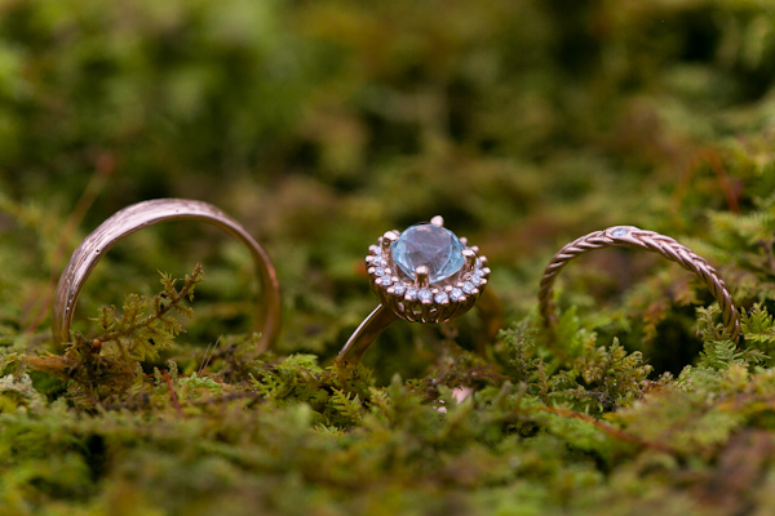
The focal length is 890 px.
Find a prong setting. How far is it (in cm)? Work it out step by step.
Pixel: (421, 287)
Edge pixels: (368, 275), (482, 290)
Size in pixels = sqrt((482 - 368)^2 + (290 - 275)^2) = 115 px
Real size ≈ 1.1 cm
Distance = focal length * real size / size in pixels = 890 * 1.1 / 115 = 8.5 cm
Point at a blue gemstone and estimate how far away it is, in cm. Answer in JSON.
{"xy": [428, 252], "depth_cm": 8.6}
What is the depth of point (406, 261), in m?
0.09
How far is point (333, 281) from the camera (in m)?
0.12
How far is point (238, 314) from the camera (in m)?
0.11
